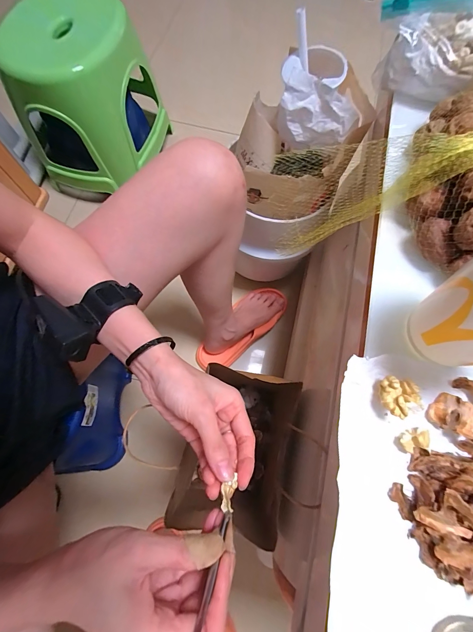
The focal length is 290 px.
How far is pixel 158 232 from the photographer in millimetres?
320

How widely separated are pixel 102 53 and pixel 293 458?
87.2cm

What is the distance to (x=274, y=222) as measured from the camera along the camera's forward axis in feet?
1.64

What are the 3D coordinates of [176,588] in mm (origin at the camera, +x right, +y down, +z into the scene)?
(-42, 192, 203)

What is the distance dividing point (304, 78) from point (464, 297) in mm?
381

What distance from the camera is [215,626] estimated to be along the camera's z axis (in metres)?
0.17

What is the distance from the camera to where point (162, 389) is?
25.0cm

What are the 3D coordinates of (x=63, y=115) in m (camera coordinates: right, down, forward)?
(-0.369, -0.427, 0.614)

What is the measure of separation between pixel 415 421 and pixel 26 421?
1.313 ft

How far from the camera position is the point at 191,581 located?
20.7 cm

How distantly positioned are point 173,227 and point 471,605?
379 mm

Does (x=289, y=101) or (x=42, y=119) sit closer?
(x=289, y=101)

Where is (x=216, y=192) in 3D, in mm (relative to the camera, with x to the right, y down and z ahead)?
(-22, -132, 307)

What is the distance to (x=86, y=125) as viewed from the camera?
2.152 ft

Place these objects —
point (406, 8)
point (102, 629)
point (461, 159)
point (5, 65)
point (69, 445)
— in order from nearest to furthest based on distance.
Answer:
point (102, 629) → point (461, 159) → point (406, 8) → point (69, 445) → point (5, 65)

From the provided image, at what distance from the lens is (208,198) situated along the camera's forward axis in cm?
30.6

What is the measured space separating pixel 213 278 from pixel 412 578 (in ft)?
1.19

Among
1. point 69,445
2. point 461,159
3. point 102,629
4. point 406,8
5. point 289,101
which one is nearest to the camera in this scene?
point 102,629

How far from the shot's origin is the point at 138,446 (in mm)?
664

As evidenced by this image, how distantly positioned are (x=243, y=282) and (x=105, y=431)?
0.47m

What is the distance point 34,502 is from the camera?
1.168 feet

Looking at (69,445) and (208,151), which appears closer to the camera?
(208,151)

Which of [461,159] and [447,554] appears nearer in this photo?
[447,554]
